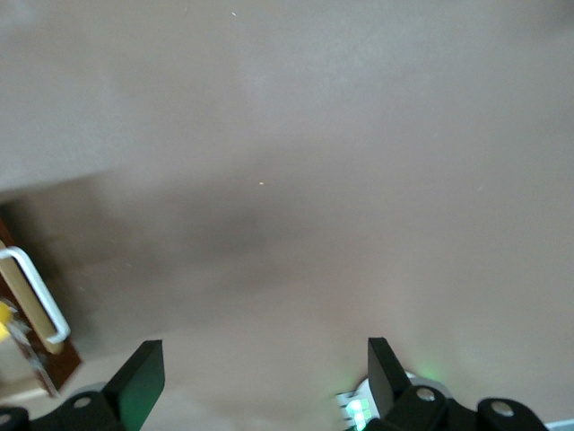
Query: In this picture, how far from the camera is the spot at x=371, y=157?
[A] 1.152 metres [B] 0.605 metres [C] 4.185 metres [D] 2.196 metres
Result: [B] 0.605 metres
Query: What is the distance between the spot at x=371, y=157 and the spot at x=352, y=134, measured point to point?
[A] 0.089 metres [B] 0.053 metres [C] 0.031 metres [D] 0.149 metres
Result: [B] 0.053 metres
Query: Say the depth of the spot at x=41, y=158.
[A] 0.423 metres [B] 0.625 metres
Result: [B] 0.625 metres
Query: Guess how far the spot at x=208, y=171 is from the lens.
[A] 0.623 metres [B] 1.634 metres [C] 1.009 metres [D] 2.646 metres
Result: [A] 0.623 metres
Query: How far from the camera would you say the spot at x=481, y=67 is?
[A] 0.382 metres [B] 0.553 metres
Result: [B] 0.553 metres
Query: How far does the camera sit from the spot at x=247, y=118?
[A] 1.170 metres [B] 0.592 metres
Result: [B] 0.592 metres
